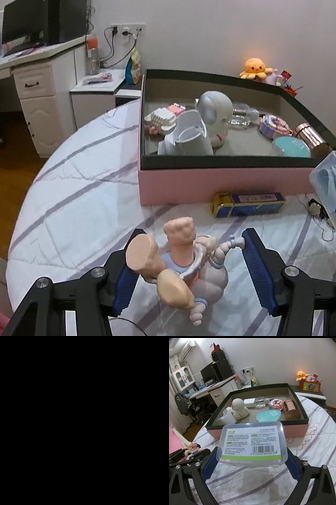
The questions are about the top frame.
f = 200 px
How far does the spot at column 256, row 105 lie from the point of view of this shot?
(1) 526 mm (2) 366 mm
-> (2) 366 mm
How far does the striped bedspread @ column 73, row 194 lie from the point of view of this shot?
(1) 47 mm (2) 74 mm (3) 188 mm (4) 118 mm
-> (3) 188 mm
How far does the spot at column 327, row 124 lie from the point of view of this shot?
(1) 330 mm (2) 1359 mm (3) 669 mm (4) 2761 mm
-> (2) 1359 mm
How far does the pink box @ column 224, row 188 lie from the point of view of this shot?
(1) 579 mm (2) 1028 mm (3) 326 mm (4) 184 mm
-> (4) 184 mm
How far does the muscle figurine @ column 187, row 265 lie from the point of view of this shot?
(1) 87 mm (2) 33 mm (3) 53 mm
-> (1) 87 mm
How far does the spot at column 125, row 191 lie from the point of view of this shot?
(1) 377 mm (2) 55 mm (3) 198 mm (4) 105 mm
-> (3) 198 mm
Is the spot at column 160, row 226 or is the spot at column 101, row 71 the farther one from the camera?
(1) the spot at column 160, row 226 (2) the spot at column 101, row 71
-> (2) the spot at column 101, row 71
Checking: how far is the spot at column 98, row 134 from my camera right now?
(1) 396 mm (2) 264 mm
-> (2) 264 mm
